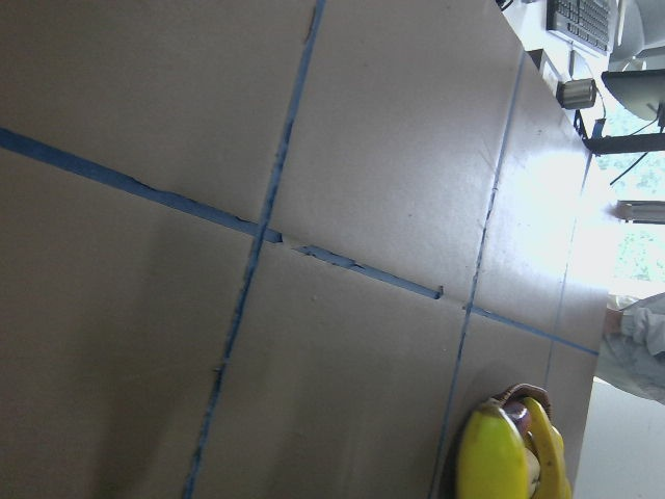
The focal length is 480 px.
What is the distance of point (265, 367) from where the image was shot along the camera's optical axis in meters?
0.404

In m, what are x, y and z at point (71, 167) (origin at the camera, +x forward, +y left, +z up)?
(0.278, 0.151, 0.049)

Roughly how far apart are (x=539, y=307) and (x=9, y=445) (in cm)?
84.3

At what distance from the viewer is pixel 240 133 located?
36.3 centimetres

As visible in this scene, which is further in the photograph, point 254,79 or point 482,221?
point 482,221

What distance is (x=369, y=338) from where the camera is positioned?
1.669 ft

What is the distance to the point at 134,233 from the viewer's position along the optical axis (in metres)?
0.309

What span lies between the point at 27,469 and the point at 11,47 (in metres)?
0.233

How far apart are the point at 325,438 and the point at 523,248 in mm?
503

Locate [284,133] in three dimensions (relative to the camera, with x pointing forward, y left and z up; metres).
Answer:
(0.396, 0.040, 0.097)

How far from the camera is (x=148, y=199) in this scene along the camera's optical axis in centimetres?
31.4

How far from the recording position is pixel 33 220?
266 millimetres

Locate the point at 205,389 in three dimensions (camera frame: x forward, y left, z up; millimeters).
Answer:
(360, 95, -102)

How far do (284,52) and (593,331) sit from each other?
3.733 feet

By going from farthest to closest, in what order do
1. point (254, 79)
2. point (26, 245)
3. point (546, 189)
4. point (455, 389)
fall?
point (546, 189)
point (455, 389)
point (254, 79)
point (26, 245)

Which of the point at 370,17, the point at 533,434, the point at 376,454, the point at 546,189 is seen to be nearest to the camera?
the point at 370,17

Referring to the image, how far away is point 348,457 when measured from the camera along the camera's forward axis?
0.502 m

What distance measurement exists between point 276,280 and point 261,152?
0.345 feet

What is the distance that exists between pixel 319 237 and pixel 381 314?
0.133m

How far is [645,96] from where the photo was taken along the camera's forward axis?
101.7 cm

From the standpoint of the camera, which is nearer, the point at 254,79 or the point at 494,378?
the point at 254,79

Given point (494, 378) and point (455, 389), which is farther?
point (494, 378)

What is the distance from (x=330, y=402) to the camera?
472mm
